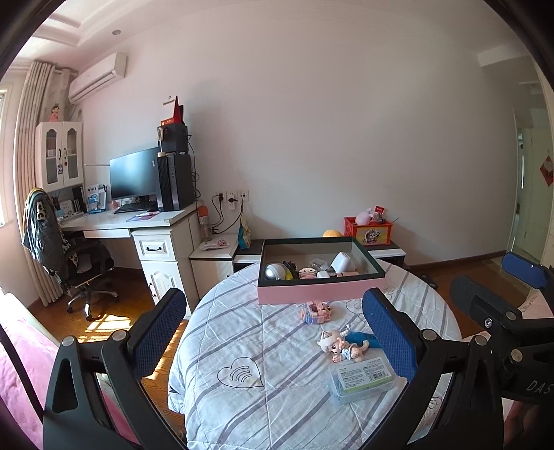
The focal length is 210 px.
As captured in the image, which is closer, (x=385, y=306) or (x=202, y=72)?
(x=385, y=306)

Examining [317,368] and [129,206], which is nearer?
[317,368]

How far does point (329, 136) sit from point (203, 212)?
1.084 m

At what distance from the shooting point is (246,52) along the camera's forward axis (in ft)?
4.117

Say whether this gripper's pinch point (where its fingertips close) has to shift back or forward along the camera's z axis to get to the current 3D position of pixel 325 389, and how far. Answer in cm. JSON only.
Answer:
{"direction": "forward", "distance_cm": 9.6}

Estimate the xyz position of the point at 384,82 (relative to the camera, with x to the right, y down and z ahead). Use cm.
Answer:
(92.2, -119.7, 127.5)

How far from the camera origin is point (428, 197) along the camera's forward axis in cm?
151.9

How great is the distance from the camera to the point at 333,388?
206 millimetres

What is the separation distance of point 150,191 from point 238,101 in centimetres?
95.4

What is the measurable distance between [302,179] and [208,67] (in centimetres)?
120.4

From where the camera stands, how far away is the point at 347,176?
1.511m

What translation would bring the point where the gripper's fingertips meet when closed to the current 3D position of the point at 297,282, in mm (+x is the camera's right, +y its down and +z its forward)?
(50, 75, 290)

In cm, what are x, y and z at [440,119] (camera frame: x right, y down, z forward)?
(155.0, -100.3, 130.6)

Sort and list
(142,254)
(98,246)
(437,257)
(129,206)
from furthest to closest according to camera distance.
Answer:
(437,257)
(129,206)
(98,246)
(142,254)

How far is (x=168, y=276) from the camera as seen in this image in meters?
1.200

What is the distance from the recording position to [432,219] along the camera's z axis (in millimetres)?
1570

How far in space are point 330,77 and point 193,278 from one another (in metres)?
1.800

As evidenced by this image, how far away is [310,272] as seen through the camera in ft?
1.626

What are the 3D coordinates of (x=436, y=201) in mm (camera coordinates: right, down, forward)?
(1506, -243, 1522)

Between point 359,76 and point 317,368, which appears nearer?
point 317,368

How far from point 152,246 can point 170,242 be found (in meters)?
0.144

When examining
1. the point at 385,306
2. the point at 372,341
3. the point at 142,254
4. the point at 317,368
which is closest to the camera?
the point at 385,306

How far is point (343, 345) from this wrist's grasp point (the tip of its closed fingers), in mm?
222

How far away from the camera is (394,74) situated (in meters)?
1.239

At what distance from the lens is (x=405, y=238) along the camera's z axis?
5.354 feet

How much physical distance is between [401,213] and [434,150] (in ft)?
2.248

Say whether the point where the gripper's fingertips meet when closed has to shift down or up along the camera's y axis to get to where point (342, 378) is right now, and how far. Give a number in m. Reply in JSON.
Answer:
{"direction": "down", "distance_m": 0.158}
